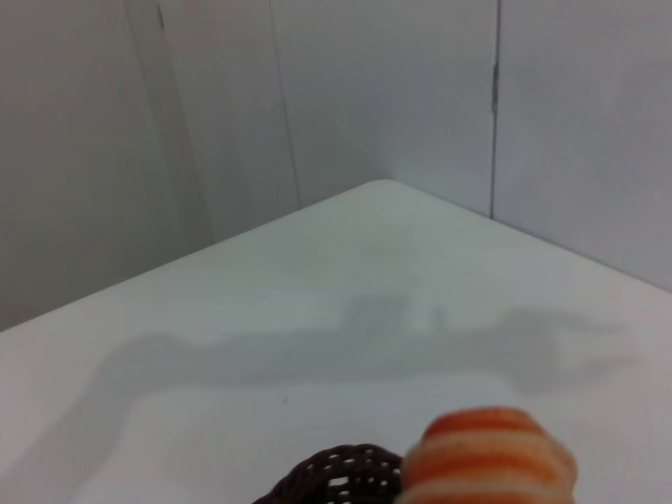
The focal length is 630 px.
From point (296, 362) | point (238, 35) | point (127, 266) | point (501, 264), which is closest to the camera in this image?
point (296, 362)

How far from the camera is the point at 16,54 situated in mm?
994

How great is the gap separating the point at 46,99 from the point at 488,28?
2.493 ft

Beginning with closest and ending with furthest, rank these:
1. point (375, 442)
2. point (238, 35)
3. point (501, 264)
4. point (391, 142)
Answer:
point (375, 442) < point (501, 264) < point (391, 142) < point (238, 35)

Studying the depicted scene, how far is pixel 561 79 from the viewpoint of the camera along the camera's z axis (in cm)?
57.6

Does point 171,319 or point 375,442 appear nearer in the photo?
point 375,442

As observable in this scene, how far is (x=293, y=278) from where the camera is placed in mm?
668

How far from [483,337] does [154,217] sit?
2.899 feet

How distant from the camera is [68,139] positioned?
1098 millimetres

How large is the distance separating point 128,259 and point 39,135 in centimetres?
29.8

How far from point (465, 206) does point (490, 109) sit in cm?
13.0

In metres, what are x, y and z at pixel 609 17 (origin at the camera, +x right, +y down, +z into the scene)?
(0.215, -0.191, 0.518)

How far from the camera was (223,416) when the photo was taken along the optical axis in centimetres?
50.2

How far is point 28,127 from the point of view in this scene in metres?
1.050

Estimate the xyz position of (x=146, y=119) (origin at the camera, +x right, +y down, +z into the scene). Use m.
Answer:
(-0.361, -0.247, 1.173)

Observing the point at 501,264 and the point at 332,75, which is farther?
the point at 332,75

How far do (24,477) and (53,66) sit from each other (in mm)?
771

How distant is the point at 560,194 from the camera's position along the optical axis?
62.7 cm

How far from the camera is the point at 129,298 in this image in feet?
2.198

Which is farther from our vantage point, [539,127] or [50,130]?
[50,130]

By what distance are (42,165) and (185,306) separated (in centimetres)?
59.9

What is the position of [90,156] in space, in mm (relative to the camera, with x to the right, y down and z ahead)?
(-447, -171, 1135)

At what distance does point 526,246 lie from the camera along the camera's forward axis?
2.184 ft
